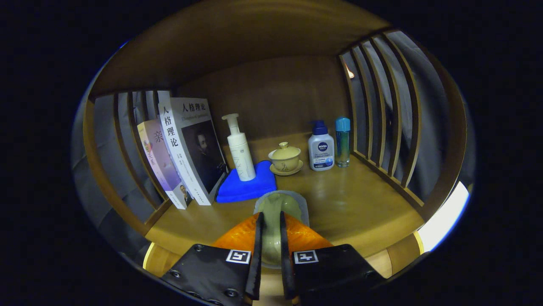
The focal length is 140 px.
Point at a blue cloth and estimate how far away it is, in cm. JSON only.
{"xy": [236, 190], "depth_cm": 28.6}
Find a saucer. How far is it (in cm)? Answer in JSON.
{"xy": [274, 170], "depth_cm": 35.5}
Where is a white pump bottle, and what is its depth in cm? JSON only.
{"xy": [238, 145], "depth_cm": 30.2}
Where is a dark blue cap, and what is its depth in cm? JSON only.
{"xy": [319, 128], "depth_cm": 29.8}
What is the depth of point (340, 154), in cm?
33.0
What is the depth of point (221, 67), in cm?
29.5
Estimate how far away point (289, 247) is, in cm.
7.4
